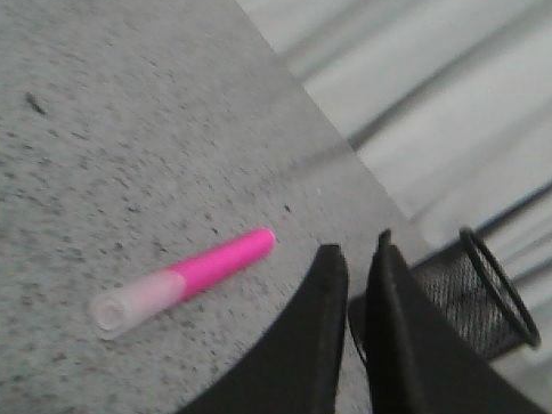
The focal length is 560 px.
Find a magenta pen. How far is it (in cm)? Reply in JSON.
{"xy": [121, 308], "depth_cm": 21.3}
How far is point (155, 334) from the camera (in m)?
0.223
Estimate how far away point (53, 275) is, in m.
0.196
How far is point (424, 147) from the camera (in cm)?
69.1
